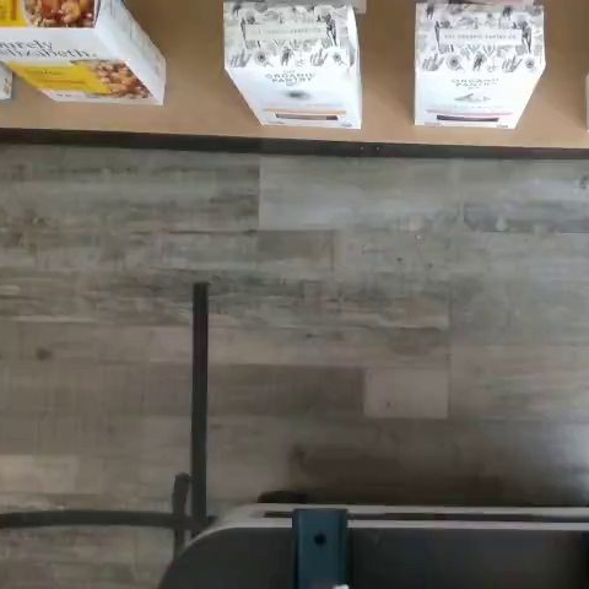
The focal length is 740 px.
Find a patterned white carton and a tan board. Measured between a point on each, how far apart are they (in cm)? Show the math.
Patterned white carton: pixel (479, 52), depth ~ 69.9 cm
Tan board: pixel (204, 104), depth ~ 88.5 cm
Gap in the image plane ~ 30.6 cm
Depth gap = 88.5 - 69.9 = 18.6 cm
Straight-line distance = sqrt(gap in the image plane**2 + depth gap**2) = sqrt(30.6**2 + 18.6**2) = 35.8 cm
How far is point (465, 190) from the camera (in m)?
0.95
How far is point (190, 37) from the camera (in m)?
0.89
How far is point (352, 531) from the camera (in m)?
0.60
